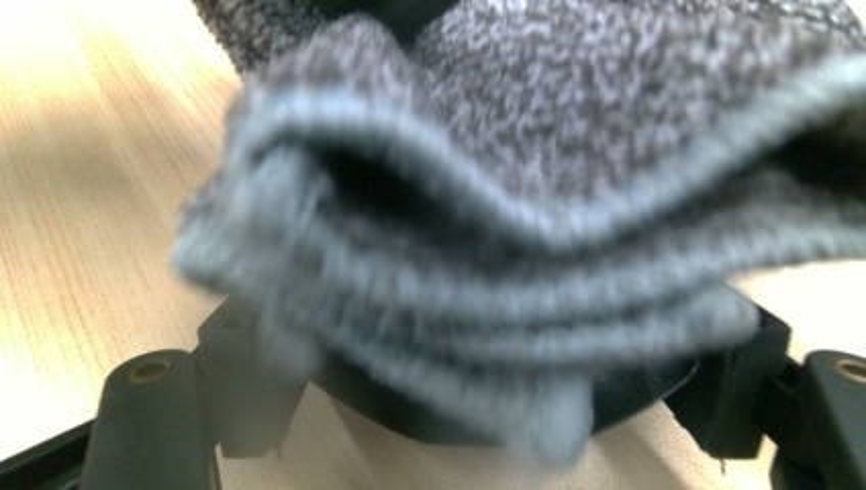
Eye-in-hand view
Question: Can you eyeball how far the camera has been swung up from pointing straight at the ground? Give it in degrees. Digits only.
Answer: 30

